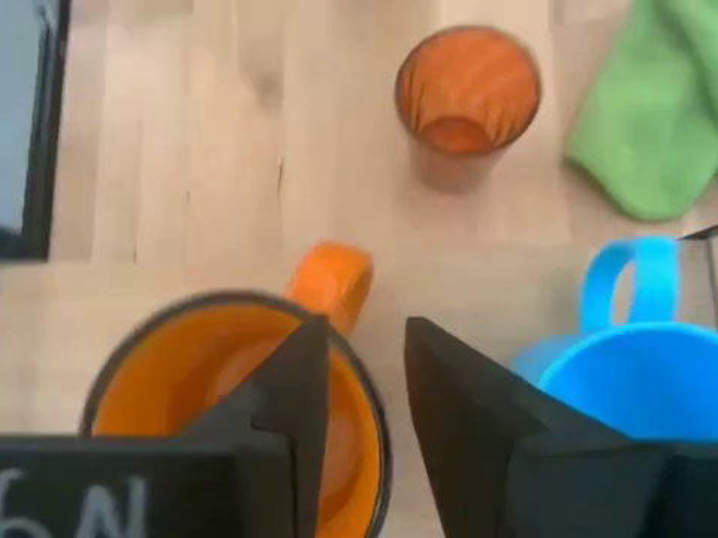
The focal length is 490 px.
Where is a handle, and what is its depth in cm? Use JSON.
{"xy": [648, 251], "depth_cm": 18.0}
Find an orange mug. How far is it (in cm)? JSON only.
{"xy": [207, 341], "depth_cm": 20.4}
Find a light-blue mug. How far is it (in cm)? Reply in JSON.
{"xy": [651, 374], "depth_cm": 20.4}
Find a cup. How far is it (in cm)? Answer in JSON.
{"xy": [468, 79], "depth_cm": 36.7}
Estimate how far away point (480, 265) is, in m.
0.252
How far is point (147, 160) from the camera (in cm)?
47.2
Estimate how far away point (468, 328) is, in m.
0.248
